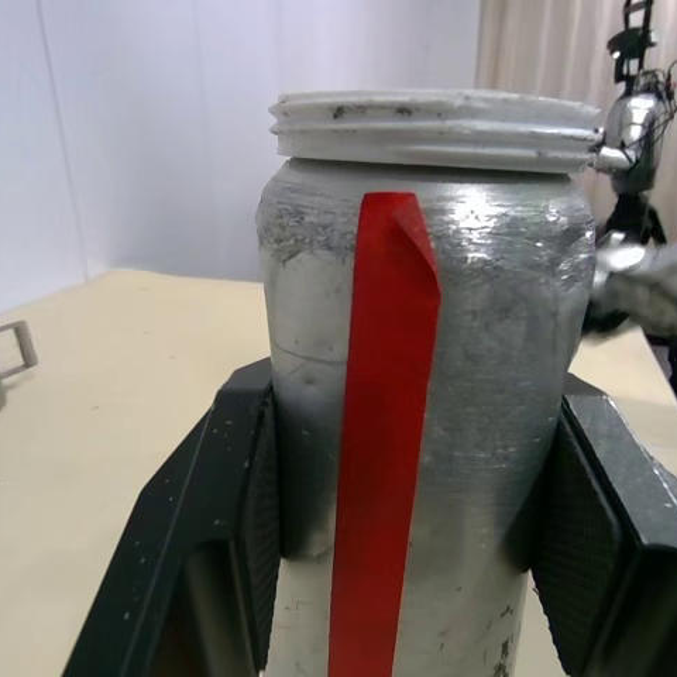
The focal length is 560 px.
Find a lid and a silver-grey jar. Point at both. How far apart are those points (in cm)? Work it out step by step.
Lid: pixel (444, 127), depth ≈ 6.0 cm
Silver-grey jar: pixel (509, 232), depth ≈ 6.3 cm
Offset across the image ≈ 1.3 cm
Depth offset = 6.3 − 6.0 = 0.3 cm
Total distance = √(offset across the image² + depth offset²) = √(1.3² + 0.3²) = 1.3 cm
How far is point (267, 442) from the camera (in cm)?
7.4
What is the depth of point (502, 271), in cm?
6.2
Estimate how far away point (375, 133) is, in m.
0.06
